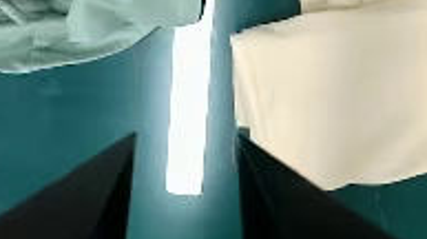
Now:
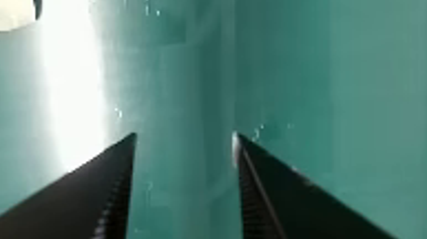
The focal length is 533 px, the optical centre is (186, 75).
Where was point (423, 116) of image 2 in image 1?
out of view
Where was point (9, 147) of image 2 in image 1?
[152, 135]
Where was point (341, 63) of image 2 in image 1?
out of view
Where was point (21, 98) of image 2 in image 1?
[171, 91]
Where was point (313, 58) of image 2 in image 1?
out of view
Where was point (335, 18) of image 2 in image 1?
out of view
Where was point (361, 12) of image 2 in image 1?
out of view
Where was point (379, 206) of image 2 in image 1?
out of view
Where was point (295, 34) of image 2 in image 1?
out of view
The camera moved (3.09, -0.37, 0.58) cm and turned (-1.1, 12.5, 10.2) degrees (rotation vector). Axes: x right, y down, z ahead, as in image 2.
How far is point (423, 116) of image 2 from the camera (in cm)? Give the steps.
Same point in image 1: out of view, so can't triangulate
Estimated depth ≈ 52.2 cm
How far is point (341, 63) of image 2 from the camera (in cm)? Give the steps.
Same point in image 1: out of view, so can't triangulate
Estimated depth ≈ 50.9 cm
